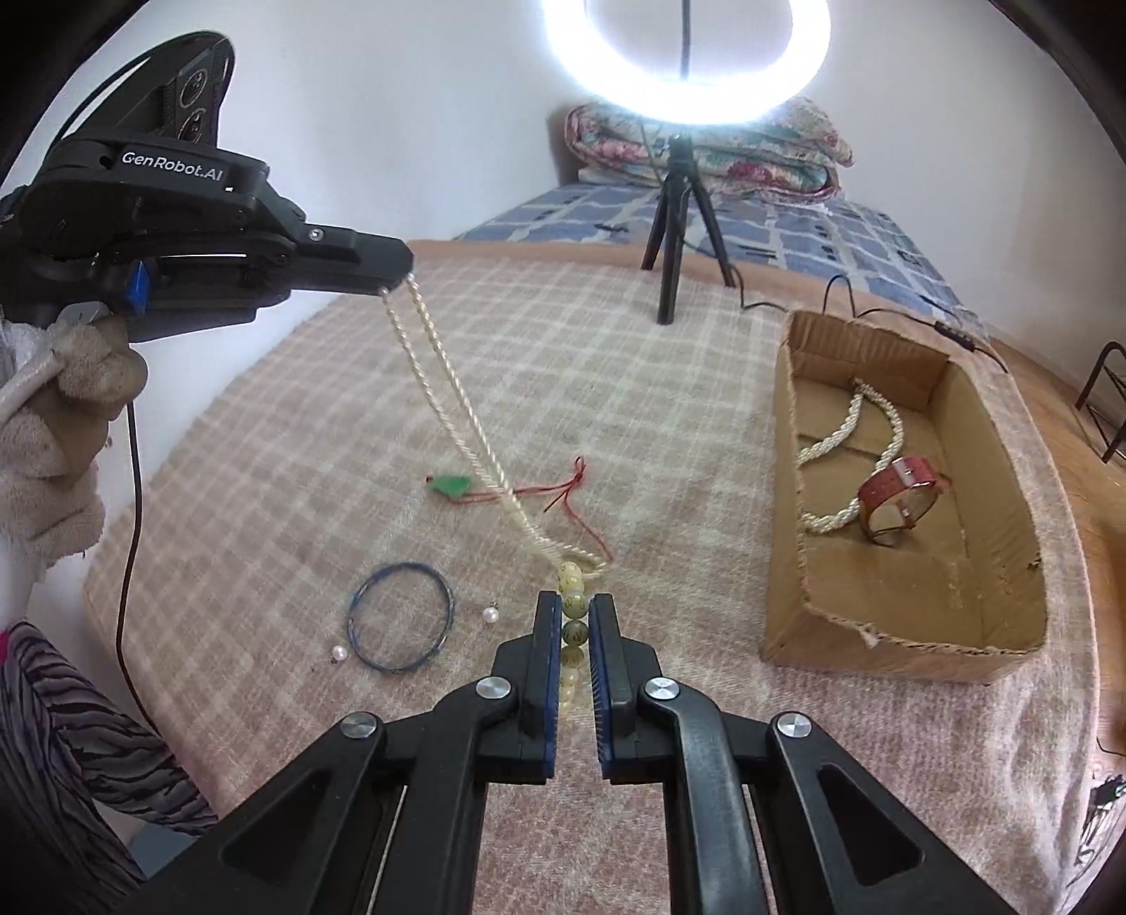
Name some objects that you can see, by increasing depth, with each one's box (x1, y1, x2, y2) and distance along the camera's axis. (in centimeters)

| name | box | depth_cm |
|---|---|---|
| red wristwatch | [858, 455, 949, 545] | 22.0 |
| white braided necklace | [797, 378, 904, 534] | 22.6 |
| black tripod | [642, 136, 735, 325] | 34.5 |
| floral folded blanket | [565, 96, 853, 203] | 71.4 |

